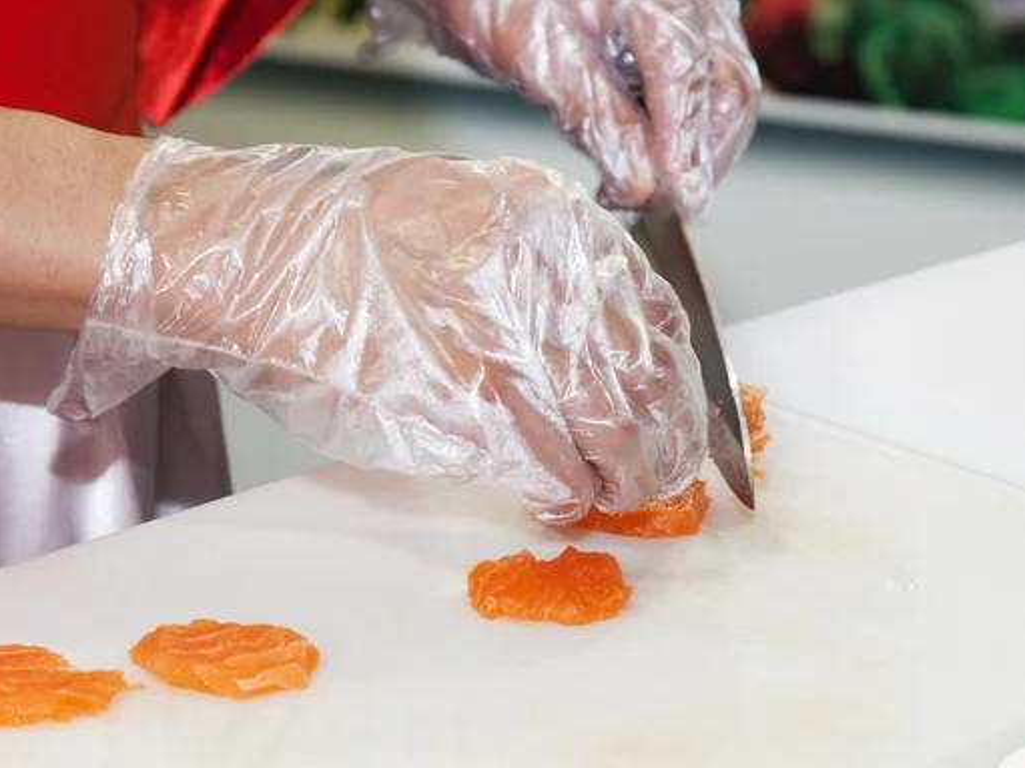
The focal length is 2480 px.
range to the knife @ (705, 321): 84 cm
